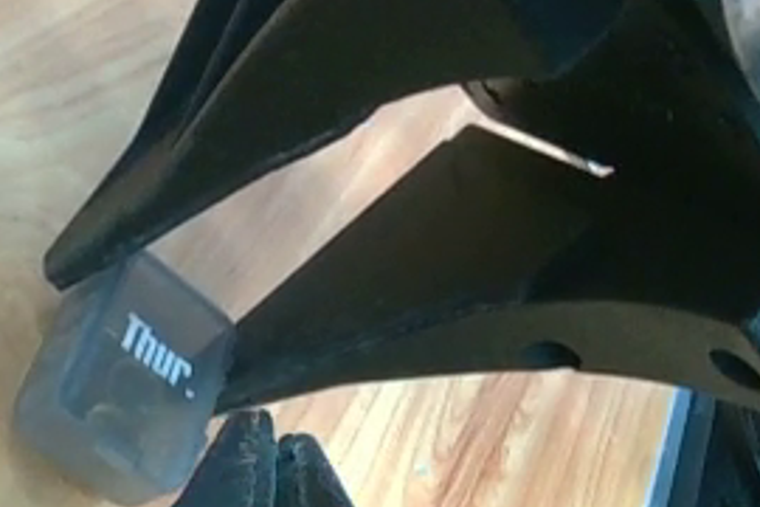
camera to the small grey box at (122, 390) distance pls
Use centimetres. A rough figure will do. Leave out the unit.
18

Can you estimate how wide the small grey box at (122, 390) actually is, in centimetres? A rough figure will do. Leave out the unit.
3

